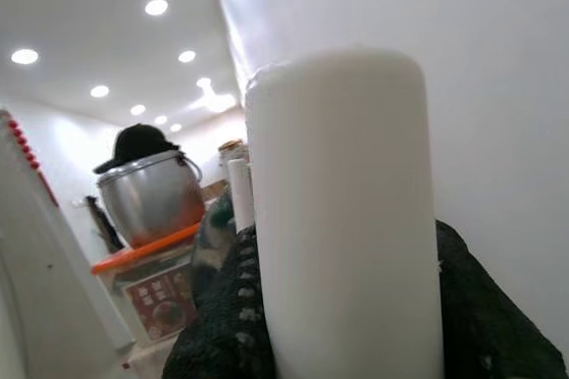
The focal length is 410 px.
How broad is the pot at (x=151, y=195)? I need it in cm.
Probably around 27.1cm.

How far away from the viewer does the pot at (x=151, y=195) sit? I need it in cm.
About 114.0cm from the camera.

